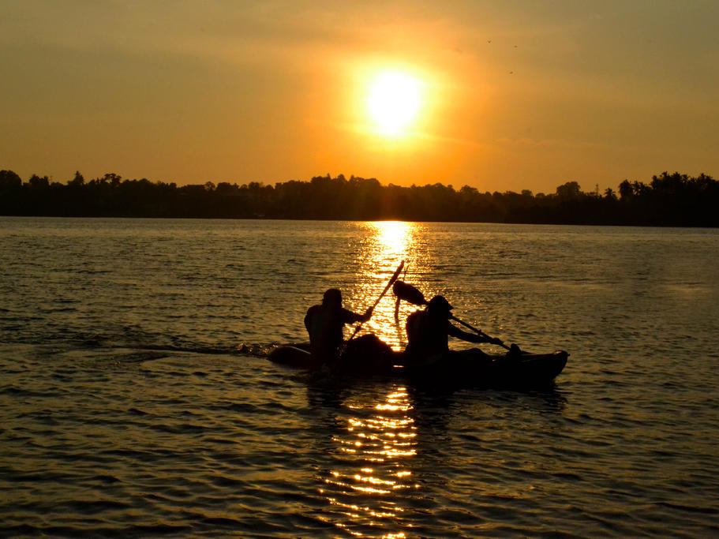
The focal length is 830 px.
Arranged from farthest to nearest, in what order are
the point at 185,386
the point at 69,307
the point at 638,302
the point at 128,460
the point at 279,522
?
the point at 638,302 → the point at 69,307 → the point at 185,386 → the point at 128,460 → the point at 279,522

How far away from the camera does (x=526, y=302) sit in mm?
37979

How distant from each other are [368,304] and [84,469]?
27811 mm

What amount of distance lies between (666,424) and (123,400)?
1016 centimetres

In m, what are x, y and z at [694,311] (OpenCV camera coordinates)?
(14.10, 1.76, 34.75)

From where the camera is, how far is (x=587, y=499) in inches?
428

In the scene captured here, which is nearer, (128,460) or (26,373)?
(128,460)

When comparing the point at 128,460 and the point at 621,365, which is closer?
the point at 128,460

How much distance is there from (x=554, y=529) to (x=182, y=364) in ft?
40.6

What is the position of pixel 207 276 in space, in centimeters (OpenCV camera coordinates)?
(-921, 43, 5046)

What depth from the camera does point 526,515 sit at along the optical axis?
1024cm

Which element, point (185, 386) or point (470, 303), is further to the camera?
point (470, 303)

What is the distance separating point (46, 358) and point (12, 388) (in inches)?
148

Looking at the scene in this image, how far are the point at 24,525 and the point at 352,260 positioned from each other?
65.5 m

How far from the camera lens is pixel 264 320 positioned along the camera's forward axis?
29.8 m

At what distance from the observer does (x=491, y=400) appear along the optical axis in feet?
55.1

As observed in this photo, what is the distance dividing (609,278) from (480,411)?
42.0 m

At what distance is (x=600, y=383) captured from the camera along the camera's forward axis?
18.5m

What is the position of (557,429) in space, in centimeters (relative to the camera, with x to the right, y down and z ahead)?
(344, 278, 1439)

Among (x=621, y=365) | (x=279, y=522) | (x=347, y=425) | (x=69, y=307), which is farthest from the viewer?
(x=69, y=307)

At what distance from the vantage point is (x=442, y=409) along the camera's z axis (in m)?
15.9

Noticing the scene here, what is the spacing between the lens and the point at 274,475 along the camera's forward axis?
11.7 metres

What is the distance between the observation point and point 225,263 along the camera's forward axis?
64.9m
